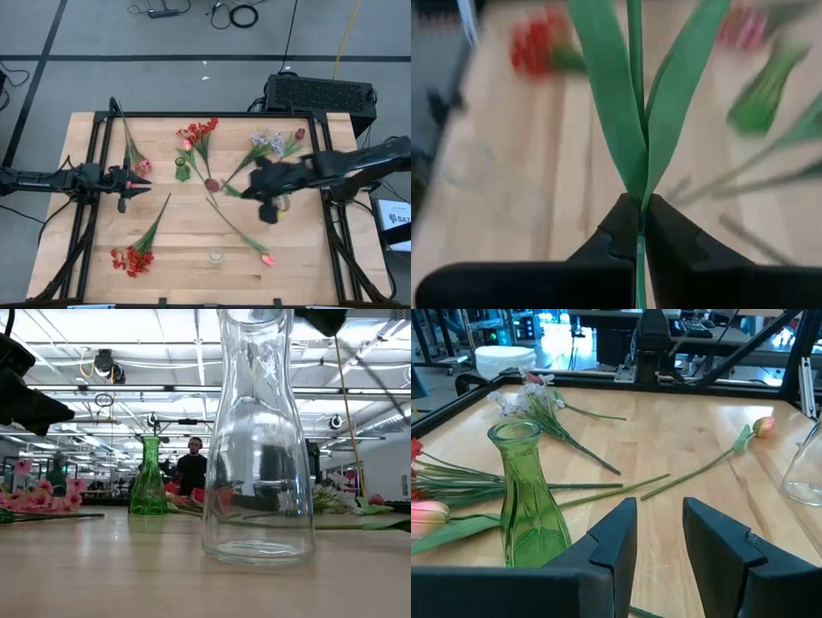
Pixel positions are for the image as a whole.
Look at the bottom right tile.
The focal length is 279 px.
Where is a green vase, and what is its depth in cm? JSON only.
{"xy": [525, 497], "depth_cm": 20.9}
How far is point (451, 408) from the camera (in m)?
0.520
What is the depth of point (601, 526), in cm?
8.0
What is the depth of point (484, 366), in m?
2.034
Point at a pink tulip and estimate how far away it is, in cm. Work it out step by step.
Position in the image: (414, 517)
Edge pixels: (414, 502), (419, 537)
Size in the image = sqrt((419 - 414)^2 + (537 - 502)^2) = 35 px
Actual size ≈ 3.2 cm
Depth = focal length * actual size / size in the image = 279 * 3.2 / 35 = 25.5 cm
